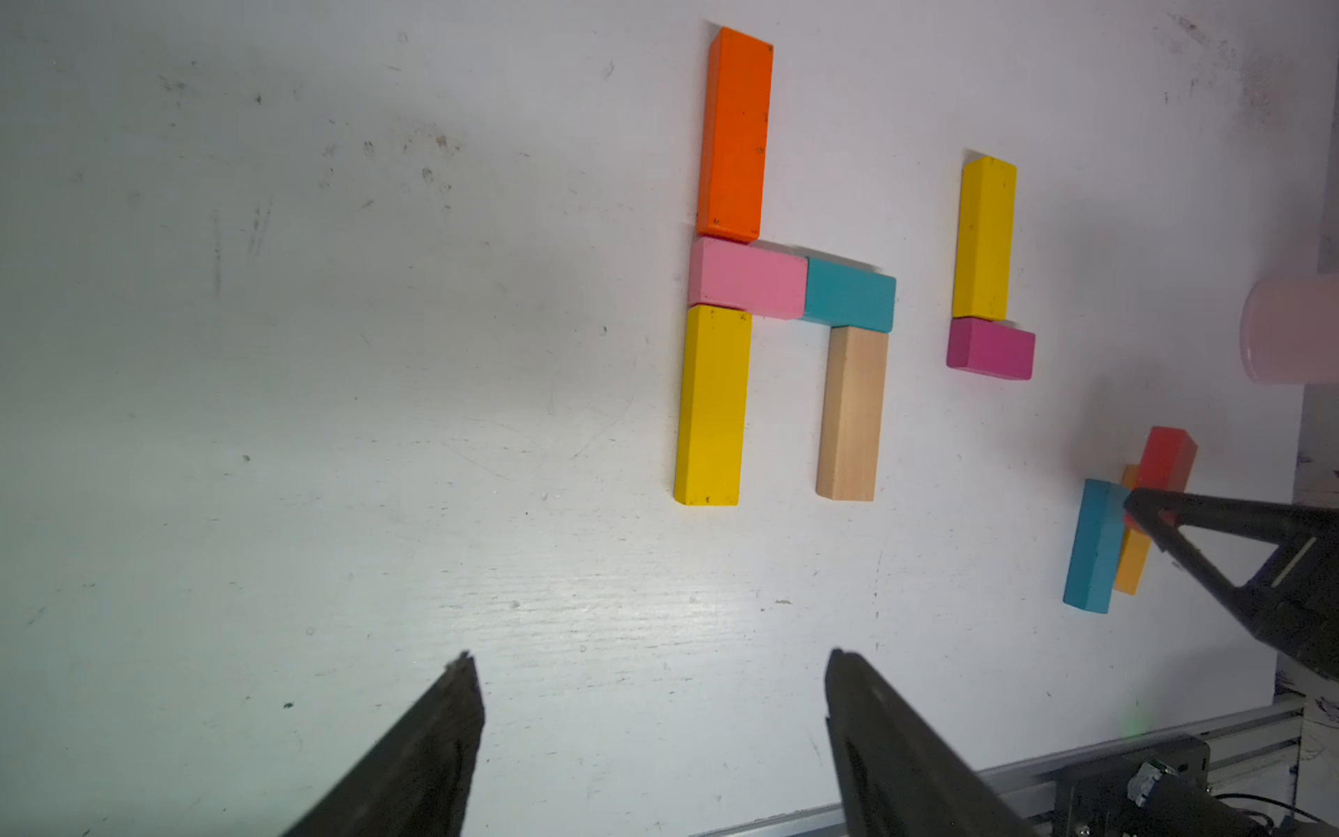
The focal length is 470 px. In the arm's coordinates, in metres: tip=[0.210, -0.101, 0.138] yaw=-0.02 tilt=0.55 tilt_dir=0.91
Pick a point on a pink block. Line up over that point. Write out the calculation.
Pink block: pixel (741, 277)
Going straight down, the gripper lands at: (566, 519)
Error right in the image ≈ 0.081 m
Error up in the image ≈ 0.107 m
Image right, in the arm's axes = (cos(yaw), sin(yaw)) = (cos(-0.02), sin(-0.02)) = (1.000, -0.020)
Image up, in the arm's axes = (-sin(yaw), cos(yaw)) = (0.020, 1.000)
Move = error right · image right + error up · image up = 0.081 · (1.000, -0.020) + 0.107 · (0.020, 1.000) = (0.083, 0.105) m
New position = tip + move = (0.210, -0.101) + (0.083, 0.105) = (0.293, 0.004) m
Length of the move = √(0.083² + 0.105²) = 0.134 m
Lined up before the move (within 0.02 m)? 0.134 ≥ 0.02, so no
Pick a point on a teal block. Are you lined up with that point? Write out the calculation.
Teal block: pixel (848, 294)
Going straight down, the gripper lands at: (566, 519)
Error right in the image ≈ 0.145 m
Error up in the image ≈ 0.103 m
Image right, in the arm's axes = (cos(yaw), sin(yaw)) = (cos(-0.02), sin(-0.02)) = (1.000, -0.020)
Image up, in the arm's axes = (-sin(yaw), cos(yaw)) = (0.020, 1.000)
Move = error right · image right + error up · image up = 0.145 · (1.000, -0.020) + 0.103 · (0.020, 1.000) = (0.147, 0.100) m
New position = tip + move = (0.210, -0.101) + (0.147, 0.100) = (0.357, -0.001) m
Length of the move = √(0.147² + 0.100²) = 0.178 m
Lined up (within 0.02 m)? 0.178 ≥ 0.02, so no
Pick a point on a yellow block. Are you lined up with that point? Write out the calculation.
Yellow block: pixel (718, 341)
Going straight down, the gripper lands at: (566, 519)
Error right in the image ≈ 0.069 m
Error up in the image ≈ 0.077 m
Image right, in the arm's axes = (cos(yaw), sin(yaw)) = (cos(-0.02), sin(-0.02)) = (1.000, -0.020)
Image up, in the arm's axes = (-sin(yaw), cos(yaw)) = (0.020, 1.000)
Move = error right · image right + error up · image up = 0.069 · (1.000, -0.020) + 0.077 · (0.020, 1.000) = (0.071, 0.076) m
New position = tip + move = (0.210, -0.101) + (0.071, 0.076) = (0.281, -0.025) m
Length of the move = √(0.071² + 0.076²) = 0.104 m
Lined up (within 0.02 m)? 0.104 ≥ 0.02, so no
